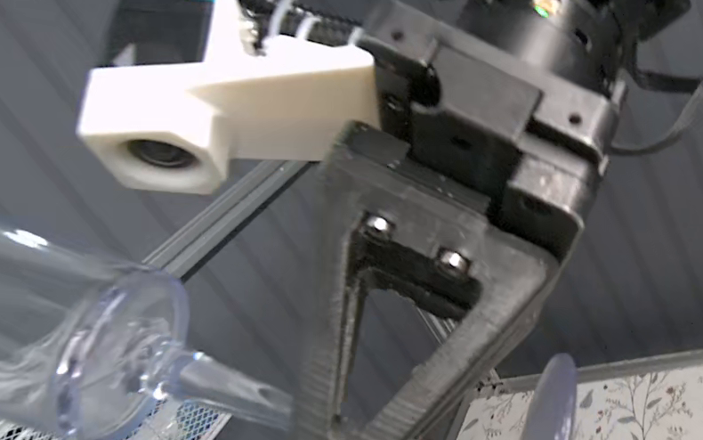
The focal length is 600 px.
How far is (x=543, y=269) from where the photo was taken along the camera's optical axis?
0.148 m

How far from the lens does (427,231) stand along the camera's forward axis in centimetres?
15.8

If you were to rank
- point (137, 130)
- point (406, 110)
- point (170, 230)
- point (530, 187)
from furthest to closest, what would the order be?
point (170, 230), point (137, 130), point (406, 110), point (530, 187)

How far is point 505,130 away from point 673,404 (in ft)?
2.212

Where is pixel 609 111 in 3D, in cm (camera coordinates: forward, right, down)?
(13.8, 6.4, -2.5)

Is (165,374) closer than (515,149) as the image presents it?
No

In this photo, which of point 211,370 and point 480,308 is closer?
point 480,308

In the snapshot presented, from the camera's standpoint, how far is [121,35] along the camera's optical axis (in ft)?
0.643

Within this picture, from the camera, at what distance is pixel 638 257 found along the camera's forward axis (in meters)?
0.730

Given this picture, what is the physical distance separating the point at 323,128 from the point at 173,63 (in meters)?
0.043

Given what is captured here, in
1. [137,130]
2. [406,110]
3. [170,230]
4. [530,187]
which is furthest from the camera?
[170,230]

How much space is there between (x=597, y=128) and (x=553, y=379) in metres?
0.063

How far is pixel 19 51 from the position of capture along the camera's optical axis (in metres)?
0.653

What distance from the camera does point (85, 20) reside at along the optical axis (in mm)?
706

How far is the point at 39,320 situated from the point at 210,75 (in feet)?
0.234

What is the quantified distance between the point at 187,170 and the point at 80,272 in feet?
0.154

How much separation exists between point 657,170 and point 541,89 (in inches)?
23.95

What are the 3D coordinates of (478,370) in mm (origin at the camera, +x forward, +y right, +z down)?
(151, 33, 37)

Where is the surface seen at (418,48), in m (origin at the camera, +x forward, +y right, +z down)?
(0.147, 0.018, -0.038)

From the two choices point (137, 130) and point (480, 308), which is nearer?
point (480, 308)

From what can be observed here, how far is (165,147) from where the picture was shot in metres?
0.199

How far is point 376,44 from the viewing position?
0.492ft

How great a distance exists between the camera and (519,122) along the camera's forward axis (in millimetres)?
138
